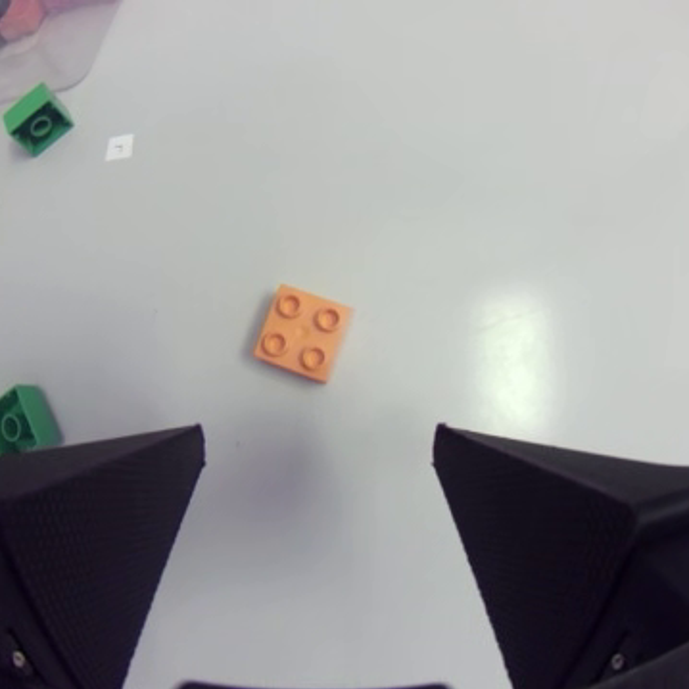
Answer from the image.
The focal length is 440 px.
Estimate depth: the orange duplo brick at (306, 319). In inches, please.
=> I'd say 6.7 inches.
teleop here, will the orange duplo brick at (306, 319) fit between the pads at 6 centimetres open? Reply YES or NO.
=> YES.
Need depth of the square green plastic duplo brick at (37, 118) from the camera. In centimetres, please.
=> About 18.8 centimetres.
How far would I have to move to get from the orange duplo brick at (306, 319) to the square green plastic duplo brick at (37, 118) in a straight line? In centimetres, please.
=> 19.4 centimetres
